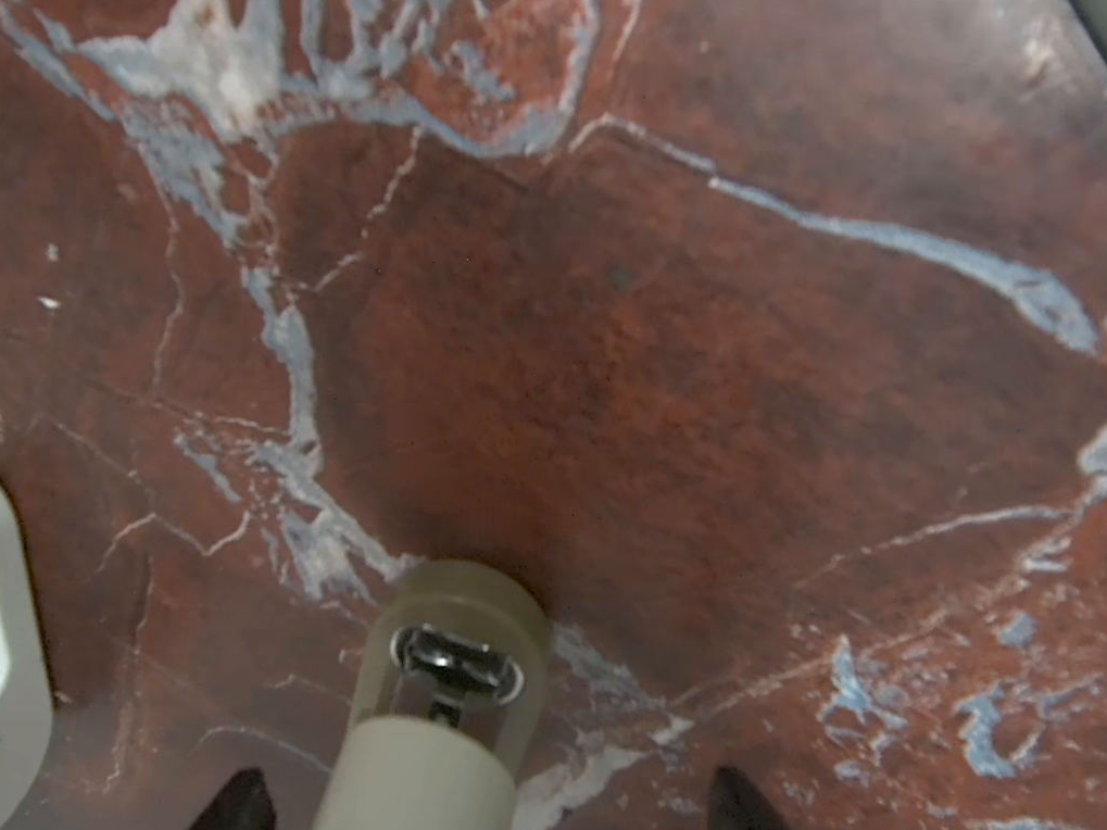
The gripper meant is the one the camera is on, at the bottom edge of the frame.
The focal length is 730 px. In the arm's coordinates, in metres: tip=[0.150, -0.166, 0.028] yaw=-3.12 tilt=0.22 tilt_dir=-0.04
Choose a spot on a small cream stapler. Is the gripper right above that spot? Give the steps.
Small cream stapler: pixel (431, 759)
Spot straight below the gripper: (484, 814)
Offset right in the image ≈ -0.005 m
Offset up in the image ≈ 0.017 m
Image right, in the arm's axes = (cos(yaw), sin(yaw)) = (cos(-3.12), sin(-3.12)) = (-1.000, -0.022)
Image up, in the arm's axes = (-sin(yaw), cos(yaw)) = (0.022, -1.000)
Move = offset right * image right + offset up * image up = -0.005 * (-1.000, -0.022) + 0.017 * (0.022, -1.000) = (0.005, -0.017) m
New position = tip + move = (0.150, -0.166) + (0.005, -0.017) = (0.155, -0.183) m
Distance to move = sqrt(0.005^2 + (-0.017)^2) = 0.018 m
Lined up (within 0.02 m)? 0.018 < 0.02, so yes
